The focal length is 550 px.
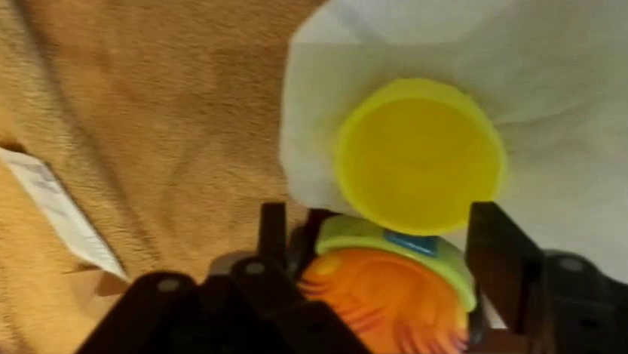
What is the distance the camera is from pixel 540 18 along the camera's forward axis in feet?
0.616

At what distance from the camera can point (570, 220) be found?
8.13 inches

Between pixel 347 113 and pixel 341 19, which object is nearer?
pixel 341 19

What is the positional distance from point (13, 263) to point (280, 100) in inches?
9.24

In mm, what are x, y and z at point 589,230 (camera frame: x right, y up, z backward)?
(98, -19, -204)

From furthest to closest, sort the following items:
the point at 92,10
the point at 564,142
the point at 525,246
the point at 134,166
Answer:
the point at 134,166 > the point at 92,10 > the point at 564,142 > the point at 525,246

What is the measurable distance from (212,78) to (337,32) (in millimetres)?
63

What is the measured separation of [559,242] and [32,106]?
226 millimetres

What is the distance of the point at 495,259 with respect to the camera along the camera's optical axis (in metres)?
0.150

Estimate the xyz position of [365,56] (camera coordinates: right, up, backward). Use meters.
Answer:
(0.019, 0.046, -0.210)

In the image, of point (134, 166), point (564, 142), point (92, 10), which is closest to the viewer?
point (564, 142)

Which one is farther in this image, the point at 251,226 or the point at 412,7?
the point at 251,226

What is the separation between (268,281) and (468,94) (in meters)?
0.125

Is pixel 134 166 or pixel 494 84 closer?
pixel 494 84

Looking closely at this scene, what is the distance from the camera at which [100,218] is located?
0.275 meters

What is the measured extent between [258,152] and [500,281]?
0.136 m

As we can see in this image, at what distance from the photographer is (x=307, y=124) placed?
227mm

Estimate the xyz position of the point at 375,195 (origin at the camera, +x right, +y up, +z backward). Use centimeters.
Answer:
(2.3, -0.7, -21.5)

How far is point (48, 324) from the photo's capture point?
0.387 m

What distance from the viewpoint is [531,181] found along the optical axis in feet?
0.697

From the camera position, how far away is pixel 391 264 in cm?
23.6

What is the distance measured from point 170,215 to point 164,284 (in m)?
0.185

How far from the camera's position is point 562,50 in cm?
19.2
